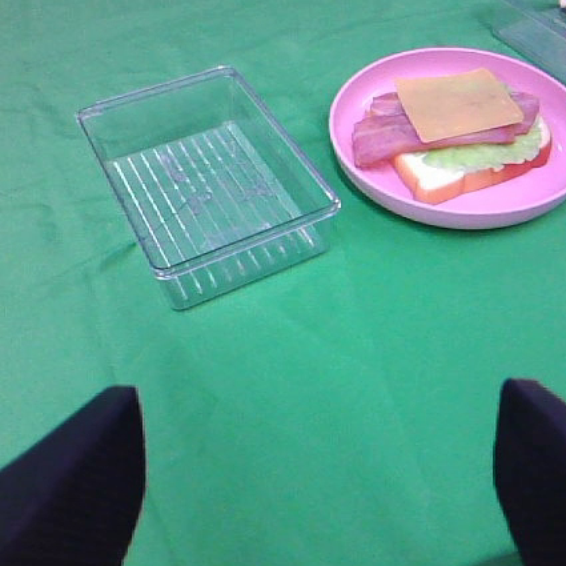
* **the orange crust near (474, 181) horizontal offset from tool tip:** 5.0 in to the right
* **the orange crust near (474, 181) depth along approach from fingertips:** 15.3 in
